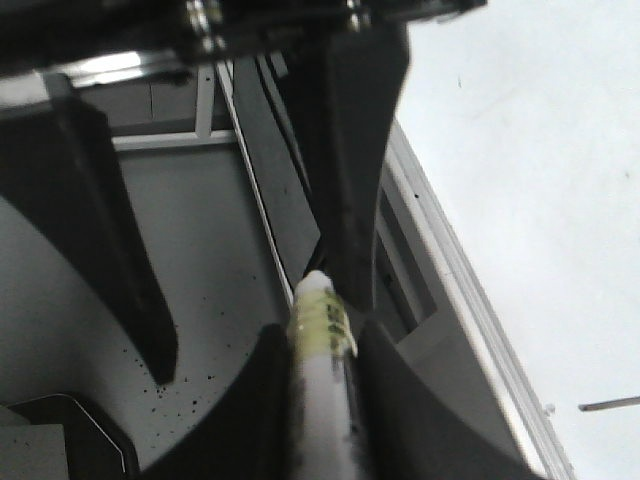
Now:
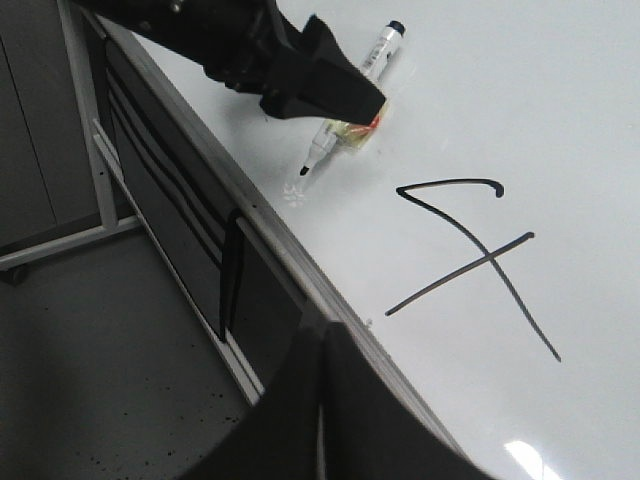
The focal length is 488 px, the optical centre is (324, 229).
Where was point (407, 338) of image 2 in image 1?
[606, 453]
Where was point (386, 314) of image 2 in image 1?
[580, 408]
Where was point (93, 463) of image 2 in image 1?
[137, 363]
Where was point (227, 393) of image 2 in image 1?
hidden
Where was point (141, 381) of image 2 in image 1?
[198, 298]
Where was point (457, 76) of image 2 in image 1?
out of view
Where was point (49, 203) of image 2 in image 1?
[150, 97]
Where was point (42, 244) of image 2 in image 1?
[134, 136]
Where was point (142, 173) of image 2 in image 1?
[257, 95]
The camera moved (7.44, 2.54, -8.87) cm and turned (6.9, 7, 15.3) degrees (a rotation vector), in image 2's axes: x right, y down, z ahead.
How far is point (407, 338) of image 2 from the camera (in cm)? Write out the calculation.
In image 1: (606, 453)
Lens distortion: small
Without the rotation = (606, 453) rotated by (-6.9, -7, -15.3) degrees = (599, 434)
Parallax in x = 599 - 407 = 192 px
Pixels from centre = 599 - 324 = 275 px
Depth = (focal length * move right - pixels from centre * move ahead) / parallax = (488 * 7.44 - 275 * (-8.87)) / 192 = (3630.72 - (-2439.25)) / 192 = 6069.97 / 192 = 31.6 cm
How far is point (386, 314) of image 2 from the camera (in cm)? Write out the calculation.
In image 1: (580, 408)
Lens distortion: small
Without the rotation = (580, 408) rotated by (-6.9, -7, -15.3) degrees = (562, 397)
Parallax in x = 562 - 386 = 176 px
Pixels from centre = 562 - 324 = 238 px
Depth = (focal length * move right - pixels from centre * move ahead) / parallax = (488 * 7.44 - 238 * (-8.87)) / 176 = (3630.72 - (-2111.06)) / 176 = 5741.78 / 176 = 32.6 cm
